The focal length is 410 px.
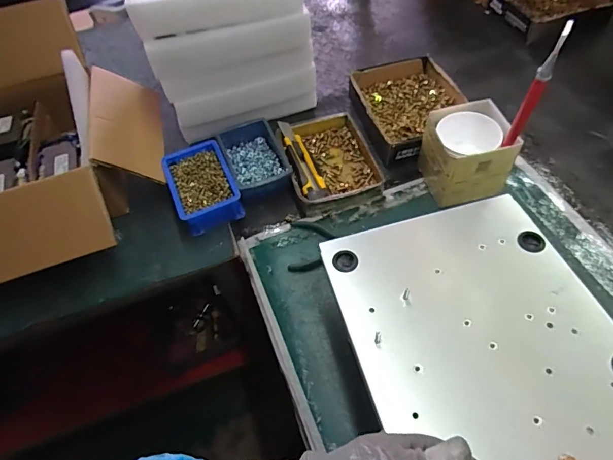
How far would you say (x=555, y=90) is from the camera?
2.549 ft

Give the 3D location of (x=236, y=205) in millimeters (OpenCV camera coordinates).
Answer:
(-111, -39, 645)

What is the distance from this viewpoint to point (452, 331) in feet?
1.357

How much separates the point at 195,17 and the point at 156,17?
56 mm

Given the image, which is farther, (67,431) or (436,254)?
(67,431)

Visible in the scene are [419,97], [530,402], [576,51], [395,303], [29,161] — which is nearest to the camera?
[530,402]

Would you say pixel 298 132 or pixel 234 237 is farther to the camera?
pixel 298 132

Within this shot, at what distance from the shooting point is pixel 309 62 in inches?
27.88

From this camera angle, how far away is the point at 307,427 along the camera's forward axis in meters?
0.491

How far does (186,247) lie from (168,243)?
3.2cm

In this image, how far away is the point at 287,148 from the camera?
698 millimetres

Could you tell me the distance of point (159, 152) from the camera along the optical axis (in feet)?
2.300

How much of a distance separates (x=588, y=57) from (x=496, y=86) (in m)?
0.215

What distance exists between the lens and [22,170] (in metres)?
0.639

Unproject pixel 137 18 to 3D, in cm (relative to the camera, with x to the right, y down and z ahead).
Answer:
(-24.5, -30.6, 58.7)

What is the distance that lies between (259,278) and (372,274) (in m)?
0.201

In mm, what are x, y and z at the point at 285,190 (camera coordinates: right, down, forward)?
(-34, -65, 670)

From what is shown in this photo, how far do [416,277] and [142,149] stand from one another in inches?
19.35

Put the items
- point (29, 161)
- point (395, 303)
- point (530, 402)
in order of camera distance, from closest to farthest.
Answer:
point (530, 402), point (395, 303), point (29, 161)

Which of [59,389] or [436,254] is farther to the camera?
[59,389]

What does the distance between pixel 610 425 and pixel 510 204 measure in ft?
0.825

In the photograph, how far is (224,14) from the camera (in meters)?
0.618

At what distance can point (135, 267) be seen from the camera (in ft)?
2.046
